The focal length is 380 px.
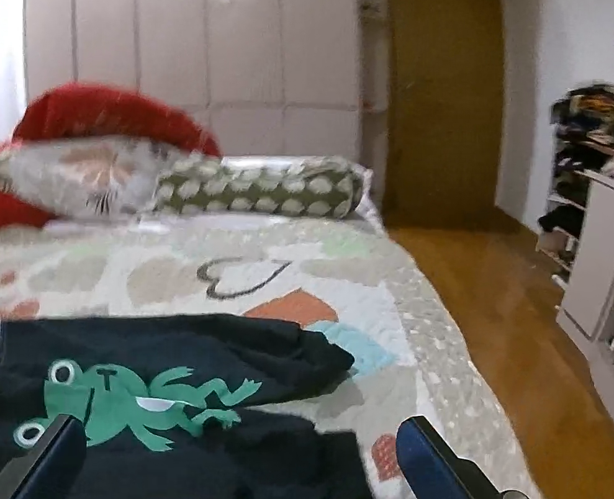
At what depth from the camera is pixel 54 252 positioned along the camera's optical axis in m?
0.548

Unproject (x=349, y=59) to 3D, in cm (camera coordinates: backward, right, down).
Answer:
(-200.1, 27.7, -109.2)

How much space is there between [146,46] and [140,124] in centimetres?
142.7

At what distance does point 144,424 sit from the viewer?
244mm

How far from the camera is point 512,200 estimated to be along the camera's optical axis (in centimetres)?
269.3

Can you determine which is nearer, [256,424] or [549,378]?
[256,424]

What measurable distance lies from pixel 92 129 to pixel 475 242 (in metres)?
2.318

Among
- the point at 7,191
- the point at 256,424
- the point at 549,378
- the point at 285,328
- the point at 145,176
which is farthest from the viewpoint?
the point at 549,378

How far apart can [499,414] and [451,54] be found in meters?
2.828

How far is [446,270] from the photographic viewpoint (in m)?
1.940

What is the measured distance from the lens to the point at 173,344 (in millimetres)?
335

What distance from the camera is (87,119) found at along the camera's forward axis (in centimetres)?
78.0

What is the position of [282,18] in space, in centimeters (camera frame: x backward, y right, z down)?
(-189.7, -7.7, -133.1)

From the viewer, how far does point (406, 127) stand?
8.689 feet

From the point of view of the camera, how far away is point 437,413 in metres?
0.287

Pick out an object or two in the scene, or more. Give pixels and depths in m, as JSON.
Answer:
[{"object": "leg cuffs", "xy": [352, 485], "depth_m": 0.189}, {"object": "wooden floor", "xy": [513, 346], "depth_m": 1.343}, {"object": "pants", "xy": [135, 463], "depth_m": 0.212}]

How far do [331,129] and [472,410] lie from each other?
203.1 centimetres

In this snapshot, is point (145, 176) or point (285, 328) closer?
point (285, 328)
